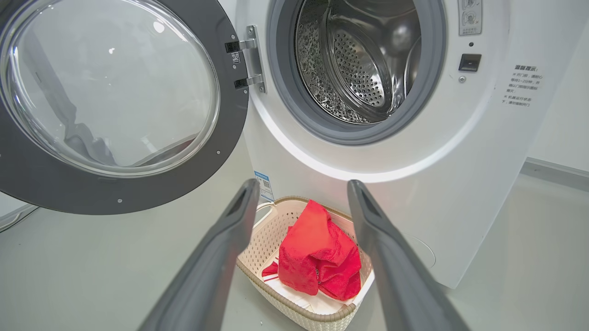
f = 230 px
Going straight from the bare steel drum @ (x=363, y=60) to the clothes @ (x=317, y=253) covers 61.8 cm.
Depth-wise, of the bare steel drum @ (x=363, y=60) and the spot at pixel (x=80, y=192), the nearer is the spot at pixel (x=80, y=192).
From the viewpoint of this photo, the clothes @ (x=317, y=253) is 42.3 cm away.
